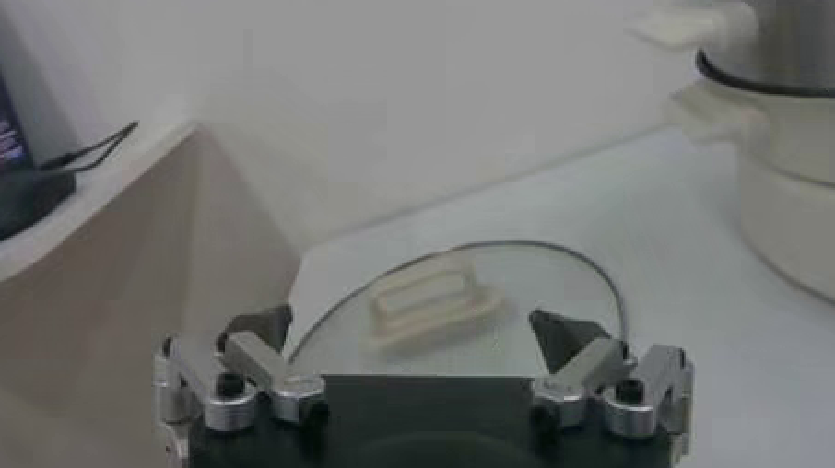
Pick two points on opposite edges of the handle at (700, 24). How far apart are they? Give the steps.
Real size ≈ 7.2 cm
Endpoints: (637, 21), (756, 27)
Size in the image = sqrt((756 - 637)^2 + (27 - 21)^2) = 119 px
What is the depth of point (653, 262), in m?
0.47
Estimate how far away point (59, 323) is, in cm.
84.2
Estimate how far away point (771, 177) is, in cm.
36.6
